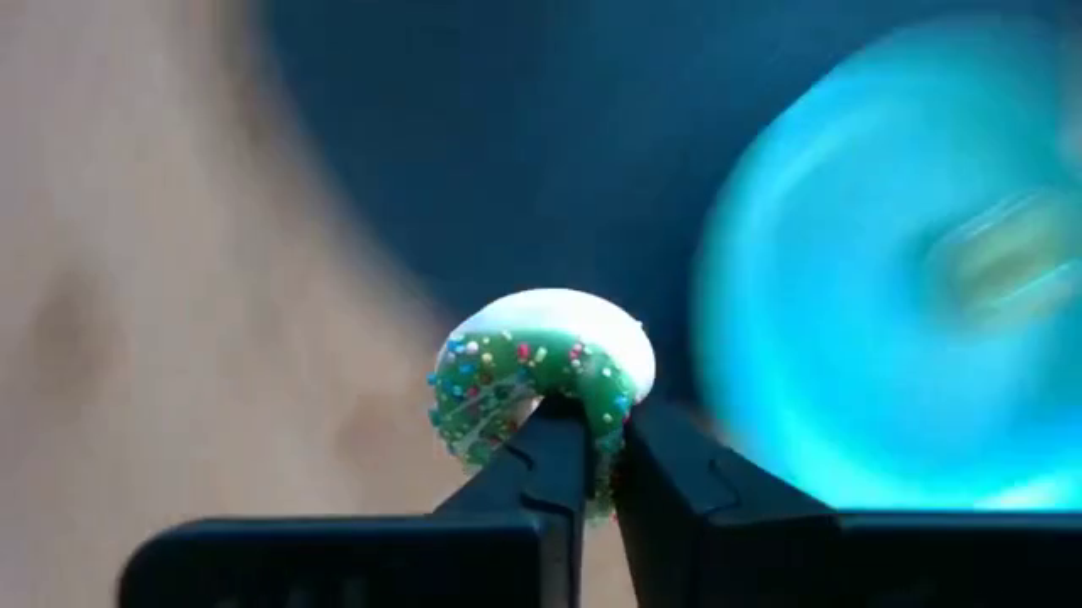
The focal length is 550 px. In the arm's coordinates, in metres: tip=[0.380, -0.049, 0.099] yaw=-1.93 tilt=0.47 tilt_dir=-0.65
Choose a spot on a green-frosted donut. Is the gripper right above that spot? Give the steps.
Green-frosted donut: at (541, 375)
Going straight down, the gripper lands at: (542, 379)
Offset right in the image ≈ -0.015 m
Offset up in the image ≈ 0.006 m
Image right, in the arm's axes = (cos(yaw), sin(yaw)) = (cos(-1.93), sin(-1.93)) = (-0.352, -0.936)
Image up, in the arm's axes = (-sin(yaw), cos(yaw)) = (0.936, -0.352)
Move = offset right * image right + offset up * image up = -0.015 * (-0.352, -0.936) + 0.006 * (0.936, -0.352) = (0.011, 0.012) m
Target = tip + move = (0.380, -0.049) + (0.011, 0.012) = (0.391, -0.037) m
Length of the move = sqrt(0.011^2 + 0.012^2) = 0.016 m
Lined up (within 0.02 m)? 0.016 < 0.02, so yes
